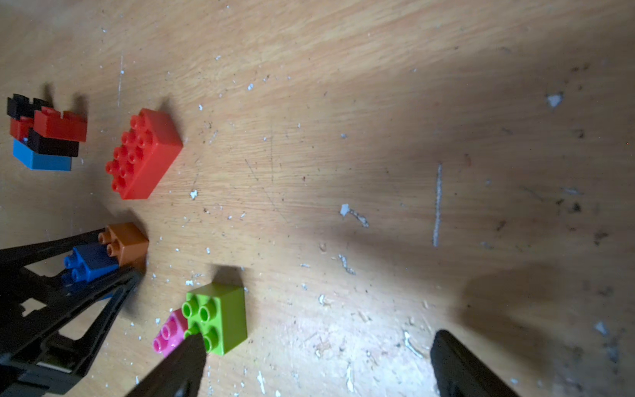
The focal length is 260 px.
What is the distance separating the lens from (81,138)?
0.264 metres

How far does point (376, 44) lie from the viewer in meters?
0.121

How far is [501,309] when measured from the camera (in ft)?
0.330

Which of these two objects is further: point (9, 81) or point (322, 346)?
point (9, 81)

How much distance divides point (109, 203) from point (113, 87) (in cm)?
10.3

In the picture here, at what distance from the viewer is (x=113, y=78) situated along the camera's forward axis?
23.7cm

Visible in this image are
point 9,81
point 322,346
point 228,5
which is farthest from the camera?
point 9,81

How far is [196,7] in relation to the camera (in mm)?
179

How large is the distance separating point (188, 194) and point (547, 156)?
0.658ft

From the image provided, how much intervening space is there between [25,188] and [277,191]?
1.510 feet

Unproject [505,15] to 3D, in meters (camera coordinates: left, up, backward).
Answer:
(-0.070, 0.063, -0.099)

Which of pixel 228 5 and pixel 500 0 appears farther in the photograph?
pixel 228 5

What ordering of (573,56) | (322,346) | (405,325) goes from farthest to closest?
1. (322,346)
2. (405,325)
3. (573,56)

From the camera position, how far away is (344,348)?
131mm

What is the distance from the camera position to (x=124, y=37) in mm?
225

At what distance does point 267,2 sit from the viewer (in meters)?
0.150

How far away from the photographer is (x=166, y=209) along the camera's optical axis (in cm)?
20.1

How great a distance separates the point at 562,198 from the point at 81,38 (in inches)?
16.09

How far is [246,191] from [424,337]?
11.8cm

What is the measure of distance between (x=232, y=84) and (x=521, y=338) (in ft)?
0.612

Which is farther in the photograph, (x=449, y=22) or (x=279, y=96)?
(x=279, y=96)

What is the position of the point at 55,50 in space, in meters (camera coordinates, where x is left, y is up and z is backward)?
(0.315, 0.165, -0.301)

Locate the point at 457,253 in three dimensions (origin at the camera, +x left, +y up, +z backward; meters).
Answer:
(-0.057, -0.021, -0.107)
